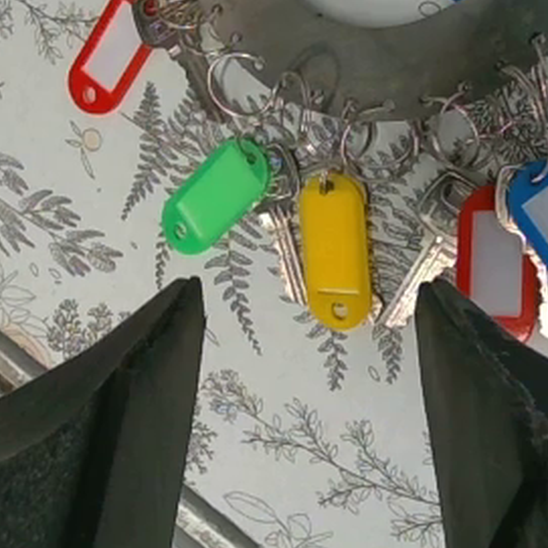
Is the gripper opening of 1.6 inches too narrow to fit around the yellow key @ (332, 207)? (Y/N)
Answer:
N.
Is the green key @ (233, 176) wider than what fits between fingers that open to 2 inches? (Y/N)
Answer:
N.
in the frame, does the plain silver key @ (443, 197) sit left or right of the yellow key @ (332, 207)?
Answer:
right
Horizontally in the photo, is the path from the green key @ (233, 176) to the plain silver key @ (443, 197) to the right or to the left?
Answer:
right
